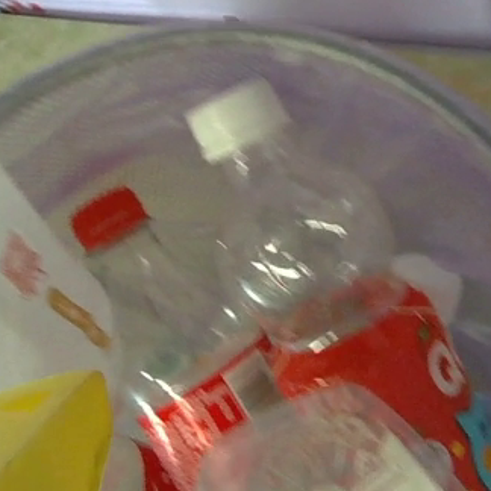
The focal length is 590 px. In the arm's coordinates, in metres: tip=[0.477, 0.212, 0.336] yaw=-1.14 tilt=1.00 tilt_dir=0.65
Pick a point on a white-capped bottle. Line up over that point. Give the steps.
White-capped bottle: at (264, 205)
Going straight down, the gripper lands at: (420, 439)
Gap right in the image ≈ -0.037 m
Gap up in the image ≈ 0.069 m
Image right, in the arm's axes = (cos(yaw), sin(yaw)) = (cos(-1.14), sin(-1.14)) = (0.418, -0.909)
Image up, in the arm's axes = (-sin(yaw), cos(yaw)) = (0.909, 0.418)
Move = gap right × image right + gap up × image up = -0.037 × (0.418, -0.909) + 0.069 × (0.909, 0.418) = (0.047, 0.062) m
Goal = tip + move = (0.477, 0.212) + (0.047, 0.062) = (0.524, 0.274) m
Length of the move = √(0.047² + 0.062²) = 0.078 m
Lined up before the move (within 0.02 m)? 0.078 ≥ 0.02, so no
